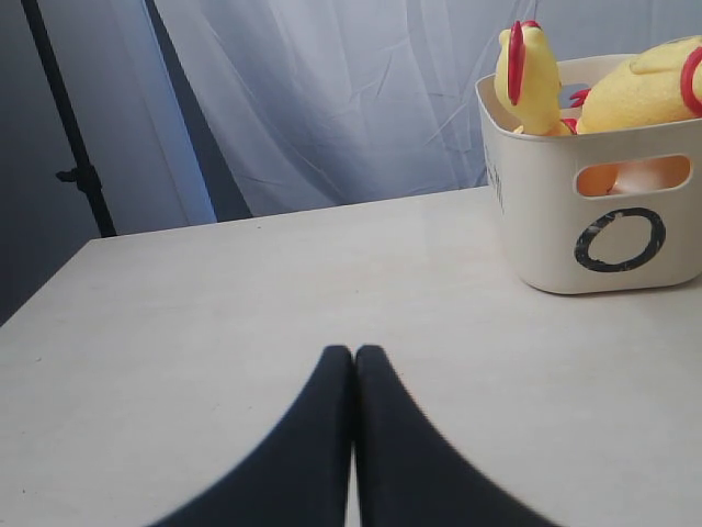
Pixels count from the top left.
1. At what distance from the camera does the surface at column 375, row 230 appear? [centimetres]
about 63.3 cm
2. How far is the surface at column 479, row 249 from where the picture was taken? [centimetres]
about 55.2 cm
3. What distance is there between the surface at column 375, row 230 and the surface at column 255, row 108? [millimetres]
about 396 mm
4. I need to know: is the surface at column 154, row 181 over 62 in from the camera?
no
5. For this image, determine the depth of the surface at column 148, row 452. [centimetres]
about 38.3 cm
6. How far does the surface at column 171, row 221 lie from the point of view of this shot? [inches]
about 44.4 in
